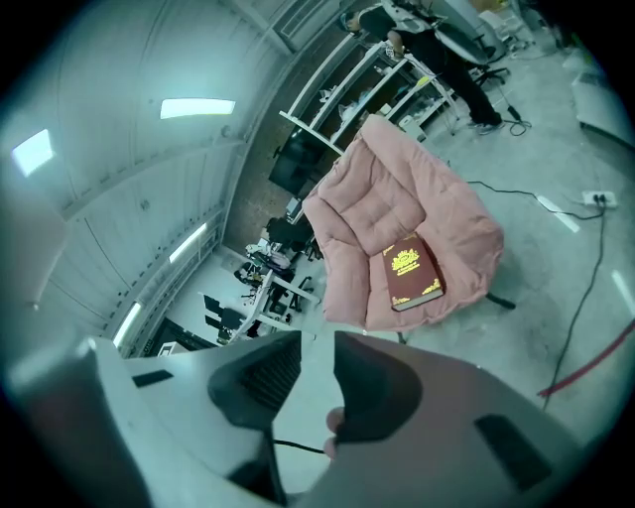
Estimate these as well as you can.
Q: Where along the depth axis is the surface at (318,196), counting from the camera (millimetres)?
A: 821 millimetres
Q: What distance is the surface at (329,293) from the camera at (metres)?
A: 0.590 metres
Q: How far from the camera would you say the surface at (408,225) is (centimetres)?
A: 59.3 centimetres
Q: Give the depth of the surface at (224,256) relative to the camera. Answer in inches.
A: 178.2 inches
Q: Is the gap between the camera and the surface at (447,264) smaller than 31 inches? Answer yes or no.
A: Yes
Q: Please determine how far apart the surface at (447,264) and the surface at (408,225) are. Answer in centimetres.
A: 27.4 centimetres
